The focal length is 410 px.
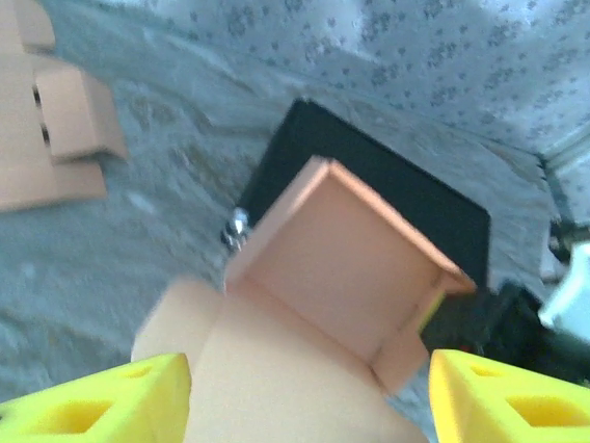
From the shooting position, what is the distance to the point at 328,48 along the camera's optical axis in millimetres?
587

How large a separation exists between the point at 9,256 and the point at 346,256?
11.05 inches

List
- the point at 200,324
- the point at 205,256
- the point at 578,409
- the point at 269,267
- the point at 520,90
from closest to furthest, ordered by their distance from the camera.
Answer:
1. the point at 578,409
2. the point at 200,324
3. the point at 269,267
4. the point at 205,256
5. the point at 520,90

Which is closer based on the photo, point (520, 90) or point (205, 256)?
point (205, 256)

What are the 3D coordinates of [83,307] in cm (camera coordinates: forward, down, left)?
(34.8, 7.3, 18.0)

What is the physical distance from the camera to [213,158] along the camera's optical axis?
0.471 meters

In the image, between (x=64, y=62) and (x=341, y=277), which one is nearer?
(x=341, y=277)

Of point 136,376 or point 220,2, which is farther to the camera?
point 220,2

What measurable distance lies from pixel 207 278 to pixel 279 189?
0.113 metres

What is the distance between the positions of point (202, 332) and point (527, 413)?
17.3cm

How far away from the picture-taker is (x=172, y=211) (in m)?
0.421

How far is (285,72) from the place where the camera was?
59.3 centimetres

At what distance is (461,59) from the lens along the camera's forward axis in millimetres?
607

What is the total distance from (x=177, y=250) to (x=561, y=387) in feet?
1.221

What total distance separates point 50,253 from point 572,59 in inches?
29.24

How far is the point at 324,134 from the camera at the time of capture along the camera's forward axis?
0.466 m

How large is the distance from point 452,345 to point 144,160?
1.143ft

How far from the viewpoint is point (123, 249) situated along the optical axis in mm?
383

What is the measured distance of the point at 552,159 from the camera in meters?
0.802

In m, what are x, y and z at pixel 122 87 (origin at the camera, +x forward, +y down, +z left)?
(0.465, -0.152, 0.197)

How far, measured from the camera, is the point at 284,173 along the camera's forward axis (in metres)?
0.418

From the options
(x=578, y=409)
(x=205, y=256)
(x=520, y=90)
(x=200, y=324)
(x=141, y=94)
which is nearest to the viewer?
(x=578, y=409)

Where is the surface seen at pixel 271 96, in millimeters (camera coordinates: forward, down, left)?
(556, -170, 32)
